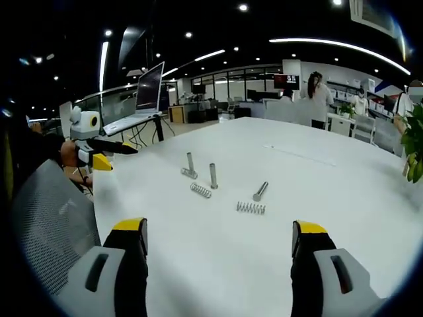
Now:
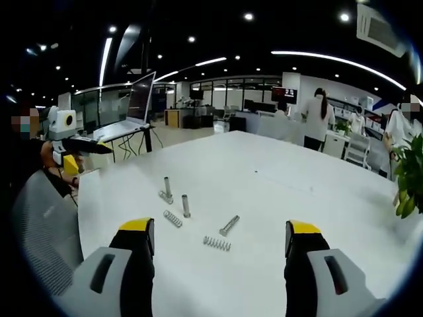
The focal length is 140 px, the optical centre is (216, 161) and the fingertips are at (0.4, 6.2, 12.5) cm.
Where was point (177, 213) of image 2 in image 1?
[204, 185]
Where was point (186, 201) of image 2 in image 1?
[213, 171]
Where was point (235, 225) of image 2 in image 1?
[266, 190]
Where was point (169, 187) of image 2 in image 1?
[192, 162]
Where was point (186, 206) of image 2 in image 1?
[213, 177]
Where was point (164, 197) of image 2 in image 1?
[187, 173]
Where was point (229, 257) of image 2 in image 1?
[265, 219]
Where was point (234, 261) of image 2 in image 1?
[270, 222]
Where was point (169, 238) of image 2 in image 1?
[199, 208]
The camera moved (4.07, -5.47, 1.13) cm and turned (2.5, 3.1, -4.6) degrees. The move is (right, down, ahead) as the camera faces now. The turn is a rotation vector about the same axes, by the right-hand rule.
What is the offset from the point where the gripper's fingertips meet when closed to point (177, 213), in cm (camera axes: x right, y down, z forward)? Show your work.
In image 1: (204, 185)
Lens distortion: too large to triangulate
Depth ≈ 30.4 cm
Right of the camera ≈ -9.2 cm
Down from the camera ≈ 12.2 cm
From the fingertips = (right, down, depth) - fingertips = (-9.2, 12.2, 30.4) - (0.4, 6.2, 12.5) = (-9.6, 6.0, 17.9) cm
Is that point where the fingertips would close? no
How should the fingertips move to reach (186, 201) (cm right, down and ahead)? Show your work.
In image 1: (213, 171)
Lens distortion: too large to triangulate
Depth ≈ 27.8 cm
Right of the camera ≈ -6.4 cm
Down from the camera ≈ 8.4 cm
From the fingertips = (right, down, depth) - fingertips = (-6.4, 8.4, 27.8) - (0.4, 6.2, 12.5) = (-6.8, 2.2, 15.3) cm
Is that point where the fingertips would close? no
